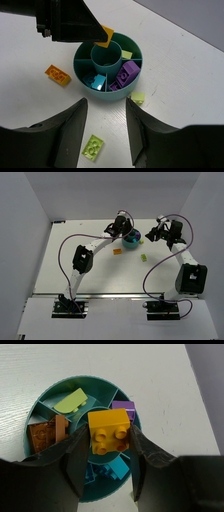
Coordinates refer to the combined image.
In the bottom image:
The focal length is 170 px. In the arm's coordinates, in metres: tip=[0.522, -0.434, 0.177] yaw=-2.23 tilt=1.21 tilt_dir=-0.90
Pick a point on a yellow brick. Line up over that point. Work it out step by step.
Yellow brick: at (108, 431)
Where the gripper would land: (109, 428)
Gap right in the image ~ -0.008 m
Gap up in the image ~ -0.005 m
Image right, in the arm's axes = (cos(yaw), sin(yaw)) = (cos(-2.23), sin(-2.23)) = (-0.612, -0.790)
Image up, in the arm's axes = (-sin(yaw), cos(yaw)) = (0.790, -0.612)
Move = gap right * image right + gap up * image up = -0.008 * (-0.612, -0.790) + (-0.005) * (0.790, -0.612) = (0.001, 0.009) m
New position = tip + move = (0.522, -0.434) + (0.001, 0.009) = (0.523, -0.425) m
Length of the move = sqrt(0.001**2 + 0.009**2) = 0.009 m
Lined up before moving (within 0.02 m)? 0.009 < 0.02, so yes
